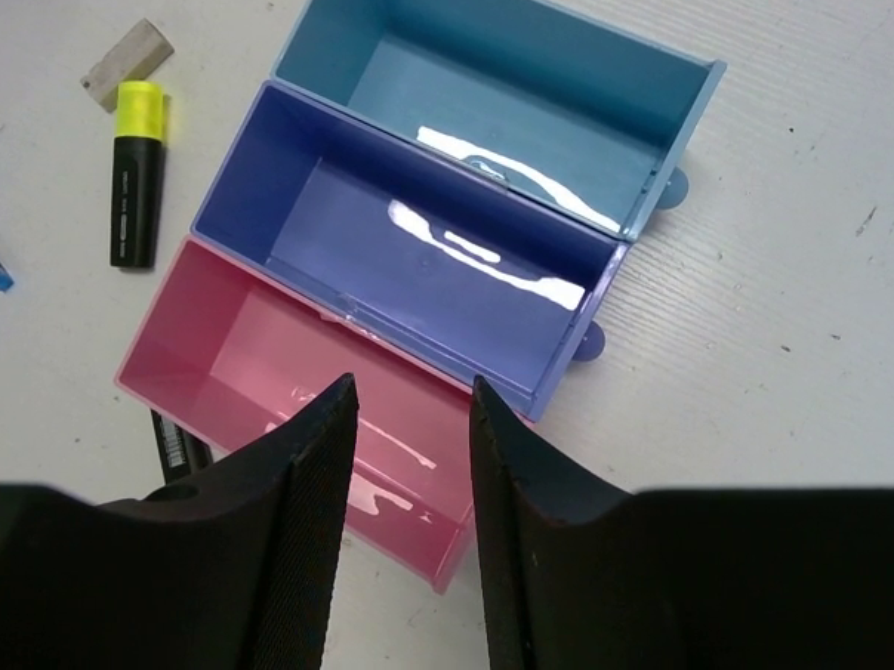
By how much, and which way, is the pink tray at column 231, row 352 off to the side of the gripper? Report lengths in cm.
Answer: left by 10.6
Project the fingertip-to-pink tray vector onto the approach axis: how long is it? Report lengths in cm.
Answer: 10.5
